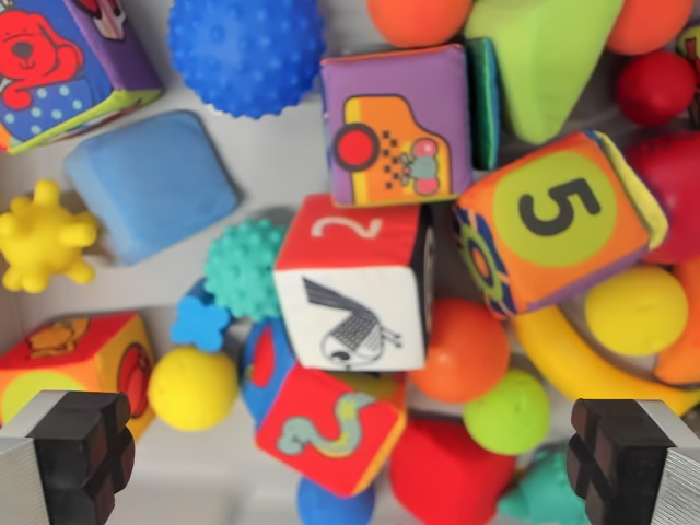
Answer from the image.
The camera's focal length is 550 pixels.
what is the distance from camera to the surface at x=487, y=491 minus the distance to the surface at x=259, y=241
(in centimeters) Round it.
6 centimetres more distance.
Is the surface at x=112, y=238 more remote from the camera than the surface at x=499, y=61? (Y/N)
Y
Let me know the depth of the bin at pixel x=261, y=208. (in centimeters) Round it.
About 40 centimetres from the camera.
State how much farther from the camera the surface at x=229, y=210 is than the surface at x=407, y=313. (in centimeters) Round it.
Approximately 8 centimetres.
